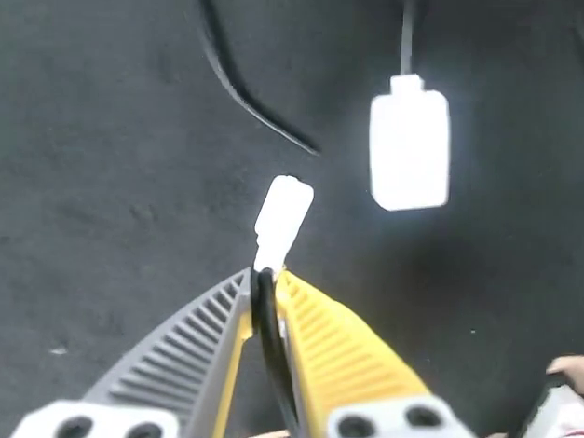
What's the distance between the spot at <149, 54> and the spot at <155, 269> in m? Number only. 0.108
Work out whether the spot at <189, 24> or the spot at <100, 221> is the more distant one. spot at <100, 221>
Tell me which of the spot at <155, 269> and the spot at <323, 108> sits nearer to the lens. spot at <323, 108>
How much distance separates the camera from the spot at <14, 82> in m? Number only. 0.187
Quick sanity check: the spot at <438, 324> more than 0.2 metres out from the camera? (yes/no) yes
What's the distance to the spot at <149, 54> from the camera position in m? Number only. 0.183
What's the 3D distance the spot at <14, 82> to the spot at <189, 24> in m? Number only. 0.084
